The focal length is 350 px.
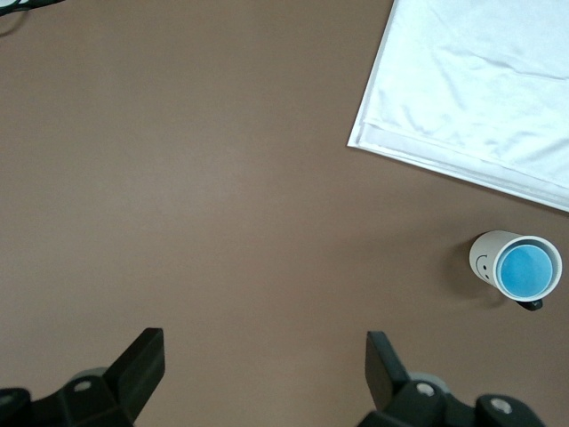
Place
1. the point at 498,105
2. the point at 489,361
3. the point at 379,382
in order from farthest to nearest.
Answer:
the point at 489,361 > the point at 498,105 > the point at 379,382

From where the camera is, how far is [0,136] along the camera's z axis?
0.593m

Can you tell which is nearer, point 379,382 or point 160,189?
point 379,382

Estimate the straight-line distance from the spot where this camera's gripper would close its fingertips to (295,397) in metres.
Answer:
0.520

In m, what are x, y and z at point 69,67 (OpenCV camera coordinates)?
(-0.366, -0.252, 0.574)

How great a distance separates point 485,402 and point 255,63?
56.1cm

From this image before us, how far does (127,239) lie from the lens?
600mm

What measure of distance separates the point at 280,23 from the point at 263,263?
393mm

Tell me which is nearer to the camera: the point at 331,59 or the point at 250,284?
the point at 331,59

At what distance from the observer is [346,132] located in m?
0.561

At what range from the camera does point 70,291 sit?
616 millimetres

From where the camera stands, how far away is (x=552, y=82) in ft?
1.752

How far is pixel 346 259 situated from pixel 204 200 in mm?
259

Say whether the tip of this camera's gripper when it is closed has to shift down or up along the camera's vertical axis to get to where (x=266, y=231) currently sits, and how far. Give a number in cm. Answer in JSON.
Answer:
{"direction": "up", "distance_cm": 3.8}

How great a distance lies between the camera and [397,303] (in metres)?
0.586

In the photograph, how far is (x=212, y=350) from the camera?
0.613 meters

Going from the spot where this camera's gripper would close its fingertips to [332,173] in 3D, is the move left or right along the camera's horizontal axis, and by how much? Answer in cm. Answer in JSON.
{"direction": "right", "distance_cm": 8.6}

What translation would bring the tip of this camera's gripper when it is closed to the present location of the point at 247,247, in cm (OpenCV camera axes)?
(-5.7, -1.0, 42.6)

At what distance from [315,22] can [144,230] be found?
447 millimetres

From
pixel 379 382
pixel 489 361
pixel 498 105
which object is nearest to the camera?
pixel 379 382

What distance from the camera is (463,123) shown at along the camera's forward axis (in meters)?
0.547

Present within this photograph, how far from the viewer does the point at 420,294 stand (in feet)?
1.909

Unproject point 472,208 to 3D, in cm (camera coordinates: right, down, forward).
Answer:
(30.4, -1.4, 56.3)

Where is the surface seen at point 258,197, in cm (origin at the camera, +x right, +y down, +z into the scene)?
(-4.9, -3.4, 58.0)

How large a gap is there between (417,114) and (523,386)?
1.638 feet

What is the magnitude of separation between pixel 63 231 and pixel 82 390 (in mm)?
604

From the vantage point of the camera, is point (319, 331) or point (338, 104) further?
point (319, 331)
